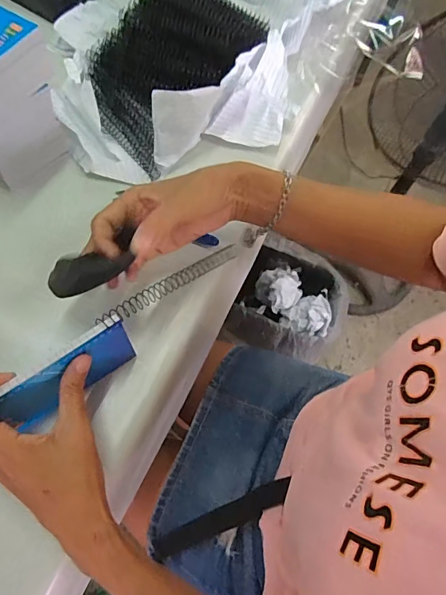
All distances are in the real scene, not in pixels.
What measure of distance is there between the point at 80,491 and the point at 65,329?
0.515 feet

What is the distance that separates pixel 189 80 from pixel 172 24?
8.3cm

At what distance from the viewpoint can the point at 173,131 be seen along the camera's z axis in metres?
0.44

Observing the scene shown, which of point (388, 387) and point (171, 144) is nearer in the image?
point (388, 387)

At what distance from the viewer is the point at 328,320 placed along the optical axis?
0.92m

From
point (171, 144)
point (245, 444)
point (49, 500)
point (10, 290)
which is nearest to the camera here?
point (49, 500)

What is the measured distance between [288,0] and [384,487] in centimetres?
56.0

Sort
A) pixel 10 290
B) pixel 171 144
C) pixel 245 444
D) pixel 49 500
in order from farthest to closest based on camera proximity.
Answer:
pixel 245 444
pixel 171 144
pixel 10 290
pixel 49 500

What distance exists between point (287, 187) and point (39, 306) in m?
0.26

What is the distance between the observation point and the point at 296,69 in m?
0.54

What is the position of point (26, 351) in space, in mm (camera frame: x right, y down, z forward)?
(-182, 50, 369)

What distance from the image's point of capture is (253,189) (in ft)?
1.24

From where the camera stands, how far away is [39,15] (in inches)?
22.01

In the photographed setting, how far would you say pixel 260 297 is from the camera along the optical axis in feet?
3.16

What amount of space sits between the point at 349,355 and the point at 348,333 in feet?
0.25

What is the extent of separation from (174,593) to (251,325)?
0.67m

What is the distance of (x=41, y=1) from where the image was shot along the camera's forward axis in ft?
1.78

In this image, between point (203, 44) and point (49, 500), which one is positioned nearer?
point (49, 500)

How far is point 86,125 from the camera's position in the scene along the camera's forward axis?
1.555 feet

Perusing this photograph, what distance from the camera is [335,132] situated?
1.49 meters

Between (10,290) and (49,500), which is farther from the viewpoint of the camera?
(10,290)

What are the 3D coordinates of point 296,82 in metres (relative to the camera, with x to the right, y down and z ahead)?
(0.086, -0.261, 0.541)

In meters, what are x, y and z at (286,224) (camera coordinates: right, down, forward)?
(0.056, -0.066, 0.405)
